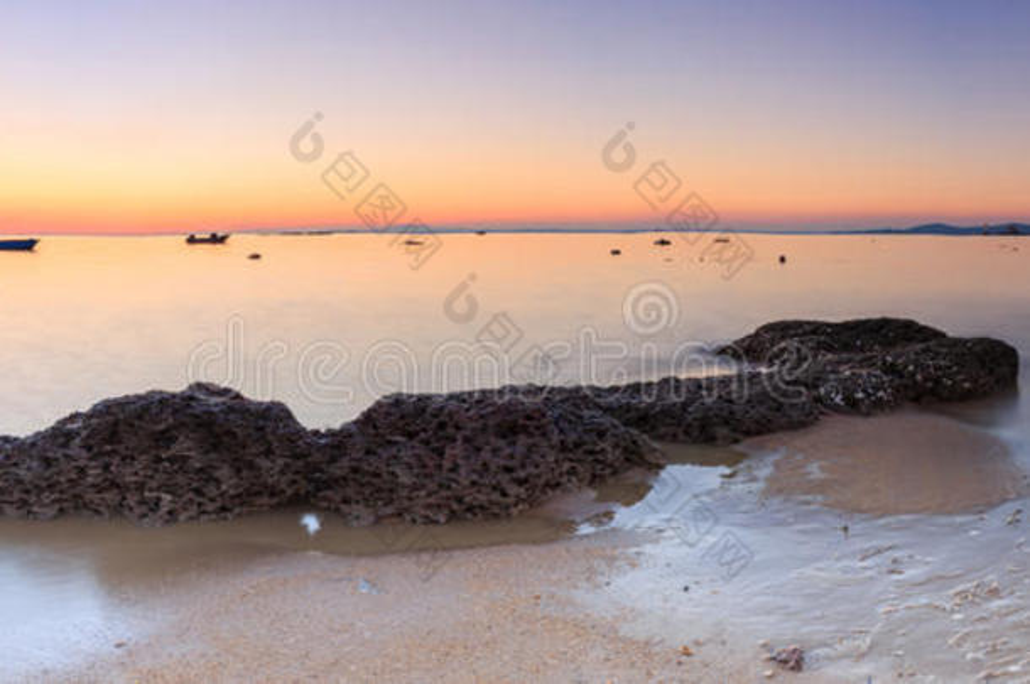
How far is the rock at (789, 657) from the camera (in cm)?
292.2
